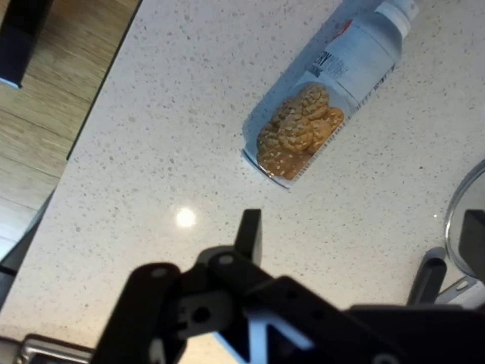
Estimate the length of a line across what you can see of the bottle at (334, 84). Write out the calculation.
True size ≈ 5.4 cm
Opposite edges: (311, 64), (360, 106)
Size in pixels = √((360 − 311)² + (106 − 64)²) = 65 px
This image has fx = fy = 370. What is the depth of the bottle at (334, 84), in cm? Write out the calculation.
Depth = focal length × true size ÷ size in pixels = 370 × 5.4 ÷ 65 = 30.7 cm
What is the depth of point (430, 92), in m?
0.38
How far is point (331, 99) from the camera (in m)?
0.30
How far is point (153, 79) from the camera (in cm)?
32.2
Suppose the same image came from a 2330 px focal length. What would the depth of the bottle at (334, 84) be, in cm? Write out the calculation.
Depth = focal length × true size ÷ size in pixels = 2330 × 5.4 ÷ 65 = 193.6 cm
